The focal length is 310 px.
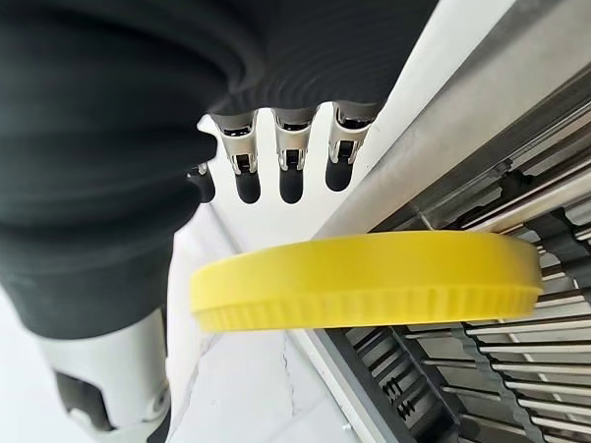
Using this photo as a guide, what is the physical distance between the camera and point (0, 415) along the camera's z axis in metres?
0.357

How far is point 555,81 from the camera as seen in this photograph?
10.2 cm

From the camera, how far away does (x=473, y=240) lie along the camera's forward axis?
0.133 m

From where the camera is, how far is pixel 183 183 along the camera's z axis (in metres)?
0.063

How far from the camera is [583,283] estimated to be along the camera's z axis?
0.179 metres

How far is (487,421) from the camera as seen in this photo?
316 mm

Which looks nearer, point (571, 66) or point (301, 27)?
point (301, 27)

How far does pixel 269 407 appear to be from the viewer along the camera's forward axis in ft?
1.437

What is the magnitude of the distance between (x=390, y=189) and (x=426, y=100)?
6.0 centimetres

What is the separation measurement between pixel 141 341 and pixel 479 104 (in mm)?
143

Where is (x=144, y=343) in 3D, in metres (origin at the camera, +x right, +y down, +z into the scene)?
(-0.045, 0.036, 0.089)

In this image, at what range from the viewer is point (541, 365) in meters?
0.236

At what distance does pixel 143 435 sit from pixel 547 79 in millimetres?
200

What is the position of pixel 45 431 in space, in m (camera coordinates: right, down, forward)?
(-0.317, 0.267, 0.364)

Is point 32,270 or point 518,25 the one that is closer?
point 32,270

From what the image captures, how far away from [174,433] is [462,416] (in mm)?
359

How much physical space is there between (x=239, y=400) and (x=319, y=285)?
15.42 inches

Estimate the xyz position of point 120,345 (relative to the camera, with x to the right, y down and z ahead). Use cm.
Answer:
(-5.0, 3.5, 8.4)

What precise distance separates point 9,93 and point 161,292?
53 mm

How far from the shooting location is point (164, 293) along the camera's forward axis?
0.083 metres

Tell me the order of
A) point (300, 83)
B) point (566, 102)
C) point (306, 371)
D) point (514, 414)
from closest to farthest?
1. point (300, 83)
2. point (566, 102)
3. point (514, 414)
4. point (306, 371)

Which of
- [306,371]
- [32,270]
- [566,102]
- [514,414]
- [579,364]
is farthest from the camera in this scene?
[306,371]

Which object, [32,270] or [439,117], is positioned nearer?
[32,270]
